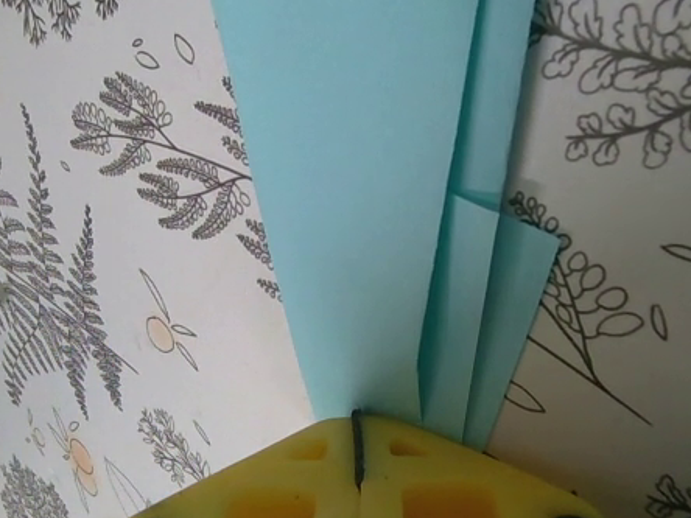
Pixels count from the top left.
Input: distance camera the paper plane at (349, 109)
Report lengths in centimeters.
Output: About 7.6 cm from the camera.
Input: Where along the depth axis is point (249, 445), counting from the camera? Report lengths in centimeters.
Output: Looks like 11.7 cm.
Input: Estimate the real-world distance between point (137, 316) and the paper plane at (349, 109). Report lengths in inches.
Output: Around 2.9 in.
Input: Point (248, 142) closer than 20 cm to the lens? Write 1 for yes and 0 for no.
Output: 1
